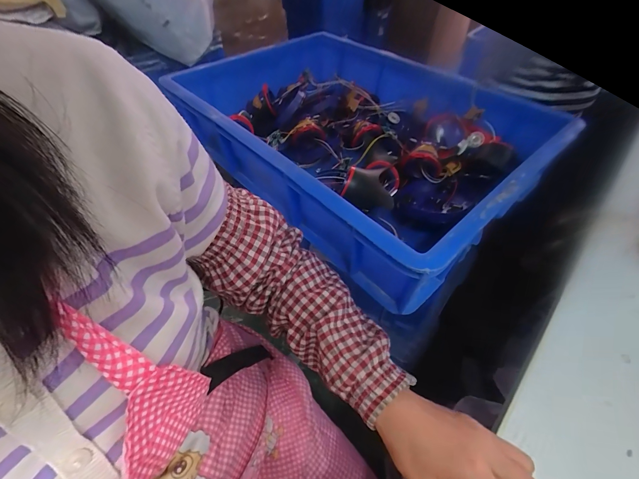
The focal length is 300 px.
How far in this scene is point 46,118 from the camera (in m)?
0.157

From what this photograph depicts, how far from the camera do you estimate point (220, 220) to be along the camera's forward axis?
0.270m

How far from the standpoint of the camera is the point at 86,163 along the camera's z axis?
0.169 meters

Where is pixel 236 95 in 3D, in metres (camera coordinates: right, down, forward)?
(-0.168, -0.290, 0.612)

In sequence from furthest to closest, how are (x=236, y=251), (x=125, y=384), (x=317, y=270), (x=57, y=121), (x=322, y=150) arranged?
(x=322, y=150)
(x=317, y=270)
(x=236, y=251)
(x=125, y=384)
(x=57, y=121)

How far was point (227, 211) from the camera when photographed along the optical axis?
0.277 metres

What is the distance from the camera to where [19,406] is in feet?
0.484

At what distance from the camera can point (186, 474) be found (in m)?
0.265

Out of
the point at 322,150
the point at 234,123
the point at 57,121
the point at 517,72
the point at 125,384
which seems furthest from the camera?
the point at 517,72

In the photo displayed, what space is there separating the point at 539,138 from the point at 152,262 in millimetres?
607

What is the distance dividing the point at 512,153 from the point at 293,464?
0.566m

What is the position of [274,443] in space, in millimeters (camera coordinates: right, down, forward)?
(-60, 271, 402)

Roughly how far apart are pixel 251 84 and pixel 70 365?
1.904 ft

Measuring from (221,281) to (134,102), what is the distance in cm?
17.0

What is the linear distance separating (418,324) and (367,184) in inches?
15.23

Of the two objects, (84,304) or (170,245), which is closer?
(84,304)

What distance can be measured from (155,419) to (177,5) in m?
1.092

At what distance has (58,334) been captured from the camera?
15.4 centimetres

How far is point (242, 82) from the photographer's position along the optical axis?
61.1 centimetres

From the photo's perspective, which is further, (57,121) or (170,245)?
(170,245)

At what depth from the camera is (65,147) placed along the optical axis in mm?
162

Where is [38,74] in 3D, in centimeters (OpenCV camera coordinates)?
(-14.9, -8.7, 16.0)
